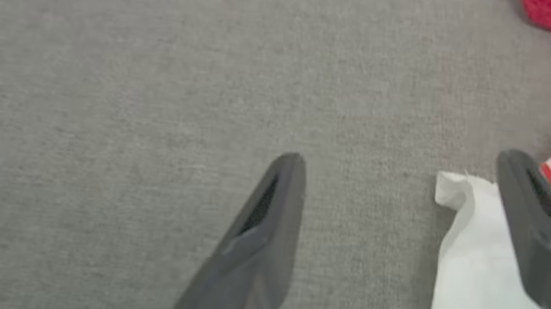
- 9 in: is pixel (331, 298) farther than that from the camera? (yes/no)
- no
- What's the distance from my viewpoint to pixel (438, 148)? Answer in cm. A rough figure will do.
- 20 cm
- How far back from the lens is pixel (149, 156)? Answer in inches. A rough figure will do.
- 8 in
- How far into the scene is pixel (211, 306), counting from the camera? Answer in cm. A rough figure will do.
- 7 cm
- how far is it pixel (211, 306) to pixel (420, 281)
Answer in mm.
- 125 mm
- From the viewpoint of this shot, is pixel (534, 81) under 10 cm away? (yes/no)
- no
